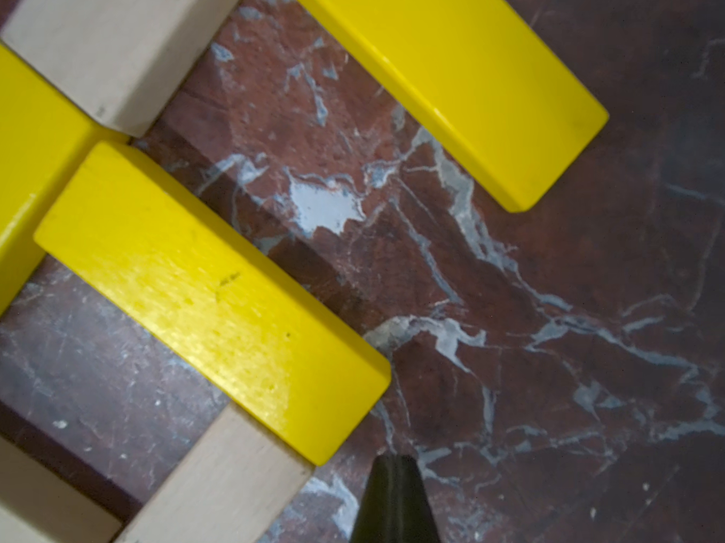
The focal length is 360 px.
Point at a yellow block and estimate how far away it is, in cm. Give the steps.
Position in the image: (127, 228)
Edge pixels: (70, 182), (362, 416)
Apparent span = sqrt((362 - 70)**2 + (416 - 182)**2) = 374 px
Physical span ~ 9.0 cm
Distance from the camera = focal length * physical span / apparent span = 360 * 9.0 / 374 = 8.7 cm
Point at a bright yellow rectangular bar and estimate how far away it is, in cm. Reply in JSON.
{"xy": [411, 10], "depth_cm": 8.4}
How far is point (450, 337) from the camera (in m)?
0.11
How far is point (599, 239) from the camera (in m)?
0.11
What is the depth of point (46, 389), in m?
0.11
